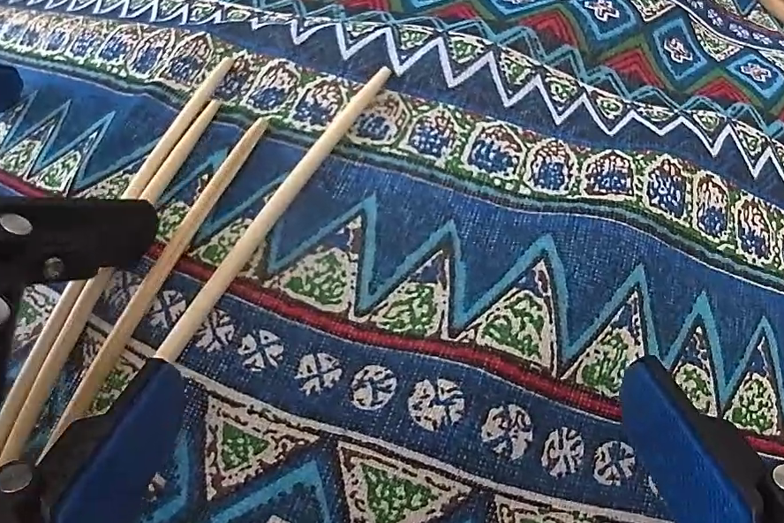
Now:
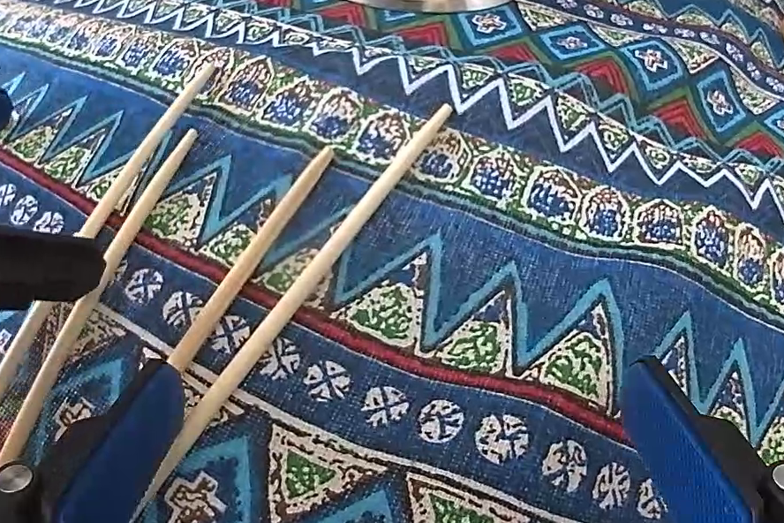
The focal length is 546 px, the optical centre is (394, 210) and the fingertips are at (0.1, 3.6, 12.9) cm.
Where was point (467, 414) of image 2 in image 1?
[400, 379]
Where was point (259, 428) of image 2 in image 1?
[195, 401]
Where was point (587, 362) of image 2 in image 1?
[528, 322]
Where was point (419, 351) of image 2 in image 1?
[353, 315]
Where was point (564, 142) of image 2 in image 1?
[508, 97]
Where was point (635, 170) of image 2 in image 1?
[584, 121]
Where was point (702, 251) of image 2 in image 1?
[656, 201]
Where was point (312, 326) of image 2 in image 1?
[246, 296]
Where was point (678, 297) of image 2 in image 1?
[629, 250]
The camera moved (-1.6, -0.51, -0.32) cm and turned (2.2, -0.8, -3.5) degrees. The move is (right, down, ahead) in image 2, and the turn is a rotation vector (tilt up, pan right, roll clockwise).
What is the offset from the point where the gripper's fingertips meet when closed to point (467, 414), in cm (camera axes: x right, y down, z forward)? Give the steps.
Same point in image 1: (400, 379)
Lens distortion: small
Without the rotation = (400, 379) rotated by (-2.2, 0.8, 3.5) degrees = (397, 403)
Parallax in x = 397 - 467 = -70 px
Pixels from centre = 397 - 394 = 3 px
Depth = (focal length * move right - pixels from centre * move ahead) / parallax = (546 * (-1.6) - 3 * (-0.32)) / (-70) = (-873.6 - (-0.96)) / (-70) = -872.64 / (-70) = 12.5 cm
Right of the camera: about 1.8 cm
Down from the camera: about 4.9 cm
From the fingertips = (right, down, depth) - fingertips = (1.8, 4.9, 12.5) - (0.1, 3.6, 12.9) = (1.7, 1.3, -0.4) cm
Would closing now pinch that exact spot? maybe
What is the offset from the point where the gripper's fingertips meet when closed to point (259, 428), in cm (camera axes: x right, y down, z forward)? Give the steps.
Same point in image 1: (195, 401)
Lens distortion: too large to triangulate
Depth: about 11.7 cm
Right of the camera: about -3.2 cm
Down from the camera: about 5.1 cm
From the fingertips = (right, down, depth) - fingertips = (-3.2, 5.1, 11.7) - (0.1, 3.6, 12.9) = (-3.3, 1.5, -1.2) cm
Would closing now pinch that exact spot? maybe
